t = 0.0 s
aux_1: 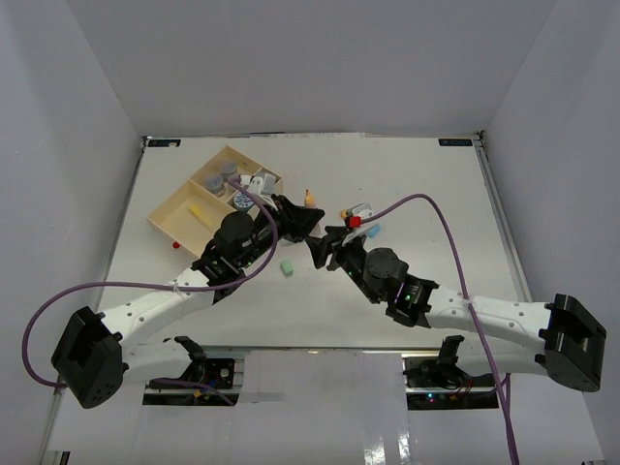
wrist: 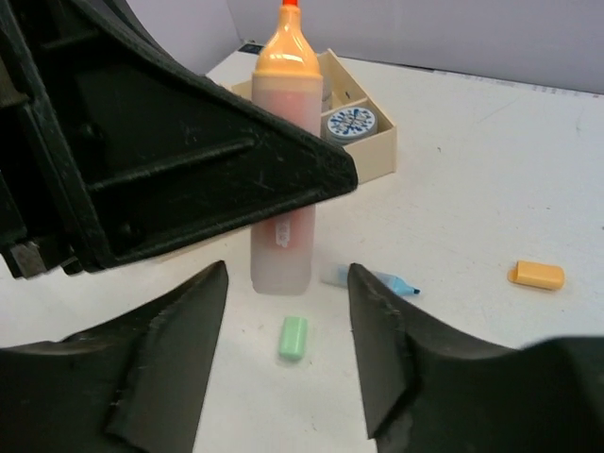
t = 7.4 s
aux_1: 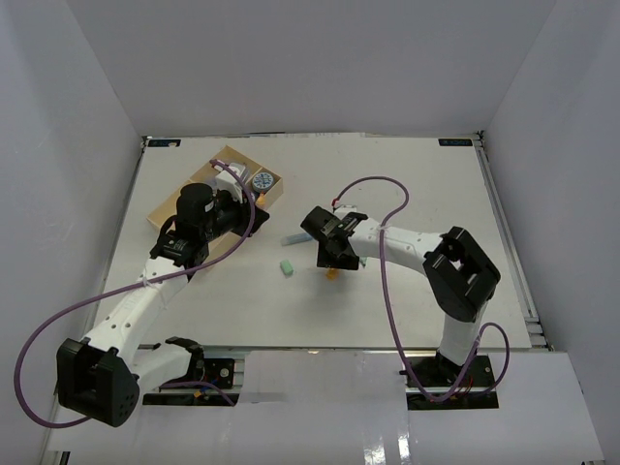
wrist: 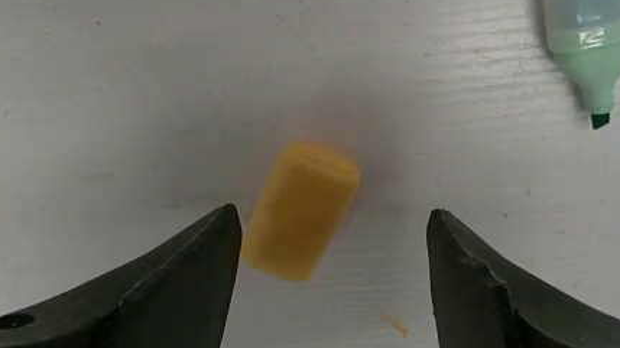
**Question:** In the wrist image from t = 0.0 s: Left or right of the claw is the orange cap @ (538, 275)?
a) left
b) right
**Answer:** b) right

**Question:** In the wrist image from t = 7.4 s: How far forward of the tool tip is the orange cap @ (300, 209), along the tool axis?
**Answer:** 8mm

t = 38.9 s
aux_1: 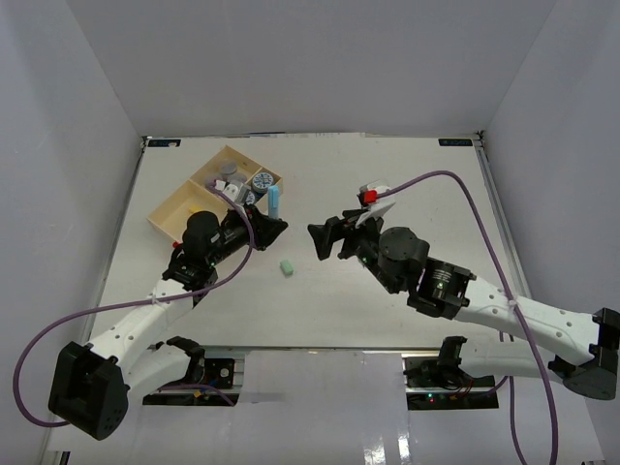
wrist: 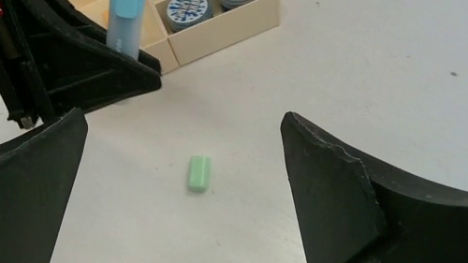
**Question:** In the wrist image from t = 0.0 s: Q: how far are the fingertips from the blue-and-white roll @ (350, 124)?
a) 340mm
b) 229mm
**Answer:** a) 340mm

